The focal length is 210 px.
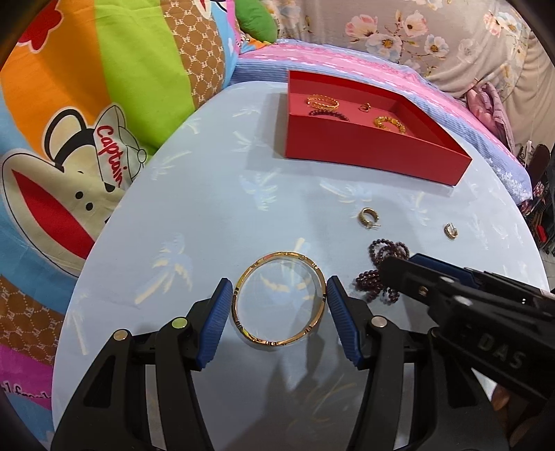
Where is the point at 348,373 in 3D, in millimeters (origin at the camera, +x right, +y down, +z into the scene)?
(42, 87, 98)

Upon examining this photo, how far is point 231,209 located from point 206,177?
4.8cm

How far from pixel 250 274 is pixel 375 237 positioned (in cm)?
10.3

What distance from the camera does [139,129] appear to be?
0.693 ft

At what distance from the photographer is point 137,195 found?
0.17 meters

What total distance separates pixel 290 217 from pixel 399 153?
141mm

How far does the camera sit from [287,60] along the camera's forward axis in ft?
1.47

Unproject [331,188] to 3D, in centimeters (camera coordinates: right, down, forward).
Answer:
(5.0, -3.4, 19.0)

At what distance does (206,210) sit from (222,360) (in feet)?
0.36

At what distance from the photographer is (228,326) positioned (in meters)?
0.11

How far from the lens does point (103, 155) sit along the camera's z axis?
178 millimetres

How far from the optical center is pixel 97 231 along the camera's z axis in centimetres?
17.1

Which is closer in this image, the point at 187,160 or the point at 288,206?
the point at 288,206

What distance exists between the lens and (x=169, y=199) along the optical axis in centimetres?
16.7

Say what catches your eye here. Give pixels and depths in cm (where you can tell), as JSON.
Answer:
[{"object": "gold bangle", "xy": [280, 301]}, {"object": "table", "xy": [208, 215], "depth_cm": 16.0}]

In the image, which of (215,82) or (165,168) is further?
(215,82)

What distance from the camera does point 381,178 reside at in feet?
0.68

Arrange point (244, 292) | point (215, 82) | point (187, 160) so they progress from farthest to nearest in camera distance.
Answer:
1. point (215, 82)
2. point (187, 160)
3. point (244, 292)
